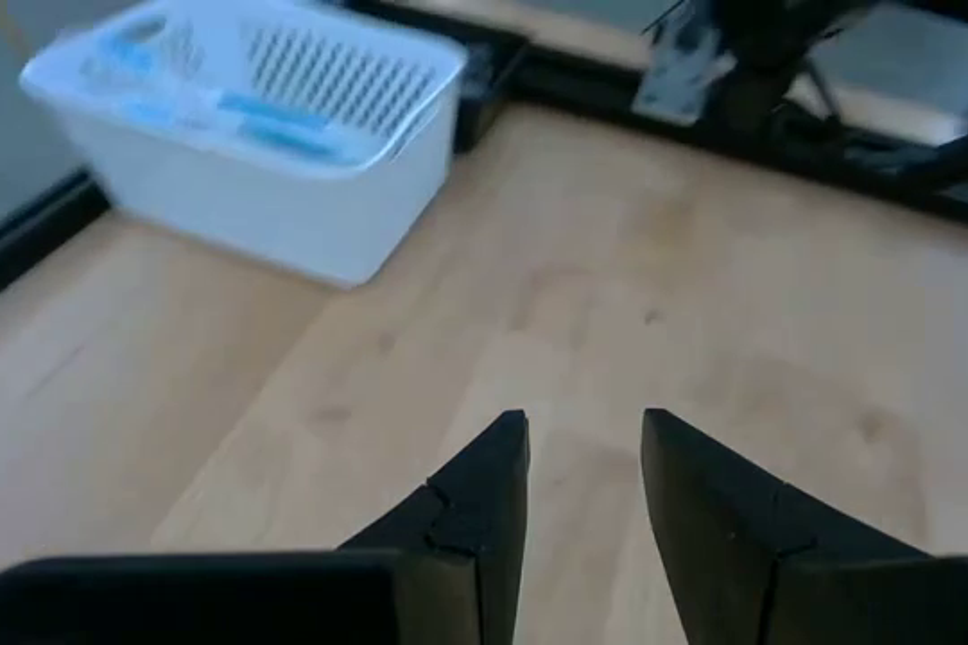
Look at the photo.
- Looking at the image, is the basket at (275, 77) situated on the gripper's left or right?
= left
- Where along the depth axis is the basket at (275, 77), counting from the camera? Answer in millimeters.
= 392
- In the wrist image, what vertical offset does the basket at (275, 77) have from the end effector's pointing axis? Answer in millimeters. Count up as positive.
= +82
